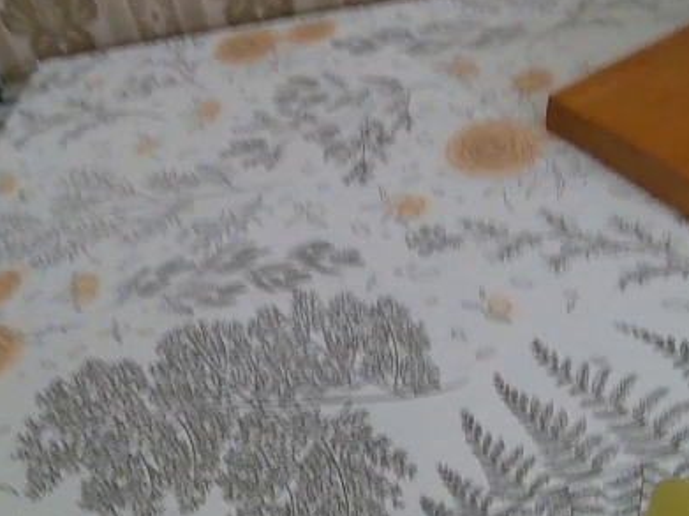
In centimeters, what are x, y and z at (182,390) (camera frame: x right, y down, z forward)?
(-6.1, 4.9, 25.1)

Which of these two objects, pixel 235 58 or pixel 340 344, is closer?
pixel 340 344

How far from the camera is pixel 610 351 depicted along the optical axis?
23.9 centimetres

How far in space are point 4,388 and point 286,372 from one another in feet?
0.381

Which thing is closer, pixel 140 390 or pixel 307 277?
pixel 140 390

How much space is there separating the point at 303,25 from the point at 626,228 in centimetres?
24.6

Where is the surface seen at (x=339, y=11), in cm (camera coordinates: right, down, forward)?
(-0.4, -16.3, 45.8)

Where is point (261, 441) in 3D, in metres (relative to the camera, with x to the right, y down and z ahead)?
(-0.029, 0.063, 0.232)

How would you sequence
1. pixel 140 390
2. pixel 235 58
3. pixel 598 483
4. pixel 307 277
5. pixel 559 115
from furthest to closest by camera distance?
pixel 235 58 → pixel 559 115 → pixel 307 277 → pixel 140 390 → pixel 598 483

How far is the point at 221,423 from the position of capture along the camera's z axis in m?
0.239

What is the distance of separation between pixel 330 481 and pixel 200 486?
0.044 metres

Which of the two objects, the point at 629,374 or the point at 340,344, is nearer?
the point at 629,374

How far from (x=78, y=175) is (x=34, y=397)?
14.2 centimetres

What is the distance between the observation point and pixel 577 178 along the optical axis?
30.0 centimetres

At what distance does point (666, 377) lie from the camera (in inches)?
9.05

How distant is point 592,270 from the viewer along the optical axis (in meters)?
0.264

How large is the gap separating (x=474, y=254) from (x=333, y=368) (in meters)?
0.075

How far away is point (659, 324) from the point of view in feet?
0.801

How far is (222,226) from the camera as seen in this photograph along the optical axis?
1.024 ft

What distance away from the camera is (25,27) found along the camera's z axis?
46.1cm

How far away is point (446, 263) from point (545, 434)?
0.265 feet

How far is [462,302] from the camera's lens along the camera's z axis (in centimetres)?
26.3

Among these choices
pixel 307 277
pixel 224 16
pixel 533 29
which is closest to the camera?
pixel 307 277
